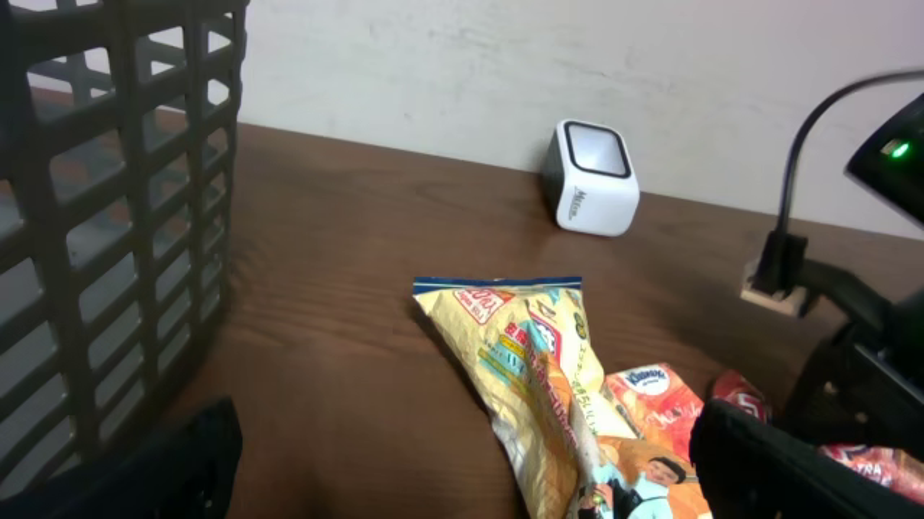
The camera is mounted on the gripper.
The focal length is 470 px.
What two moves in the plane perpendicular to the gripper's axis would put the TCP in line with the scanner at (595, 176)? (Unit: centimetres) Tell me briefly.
Go 13.7 centimetres right and 6.6 centimetres down.
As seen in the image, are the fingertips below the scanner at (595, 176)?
Yes.
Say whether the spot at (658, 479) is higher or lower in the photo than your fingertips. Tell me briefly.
The spot at (658, 479) is lower in the photo.
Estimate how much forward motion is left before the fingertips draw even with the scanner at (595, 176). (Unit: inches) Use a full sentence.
Counting only the direction the gripper points, the scanner at (595, 176) is ahead of the jaw tips by 16.3 inches.
